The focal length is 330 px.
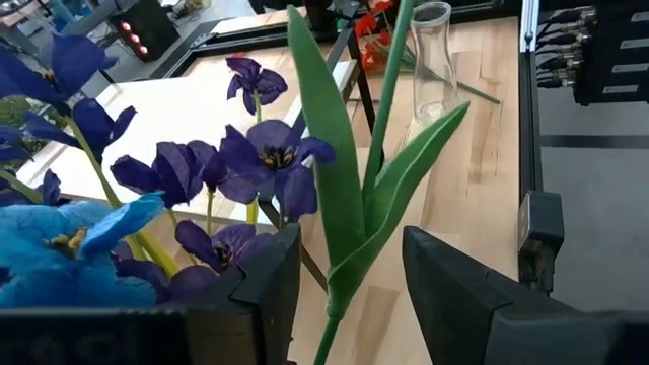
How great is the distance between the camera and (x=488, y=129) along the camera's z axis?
16.22 inches

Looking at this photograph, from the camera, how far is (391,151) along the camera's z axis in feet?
1.441

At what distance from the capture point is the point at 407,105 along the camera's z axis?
0.488m

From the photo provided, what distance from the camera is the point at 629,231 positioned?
1.085 meters

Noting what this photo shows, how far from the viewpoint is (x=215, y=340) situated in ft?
0.127

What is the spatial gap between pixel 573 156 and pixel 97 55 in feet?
5.337

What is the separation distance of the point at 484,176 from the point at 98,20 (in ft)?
12.916

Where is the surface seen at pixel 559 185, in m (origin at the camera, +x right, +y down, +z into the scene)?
(0.902, 0.001, 1.260)

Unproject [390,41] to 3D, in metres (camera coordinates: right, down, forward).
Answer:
(0.115, -0.257, 0.583)

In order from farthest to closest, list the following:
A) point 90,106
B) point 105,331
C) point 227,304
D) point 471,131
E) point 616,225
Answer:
point 616,225 → point 471,131 → point 90,106 → point 227,304 → point 105,331

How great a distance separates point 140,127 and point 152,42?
3.470m

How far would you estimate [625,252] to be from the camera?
105.0 centimetres

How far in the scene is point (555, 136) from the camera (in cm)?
138.7

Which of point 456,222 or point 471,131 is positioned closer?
point 456,222

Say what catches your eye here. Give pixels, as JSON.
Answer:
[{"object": "clear glass vase", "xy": [431, 61]}, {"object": "green stem", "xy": [330, 310]}]

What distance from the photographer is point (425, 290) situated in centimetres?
8.9

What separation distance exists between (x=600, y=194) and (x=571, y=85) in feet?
2.708

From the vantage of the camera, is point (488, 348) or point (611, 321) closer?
point (611, 321)
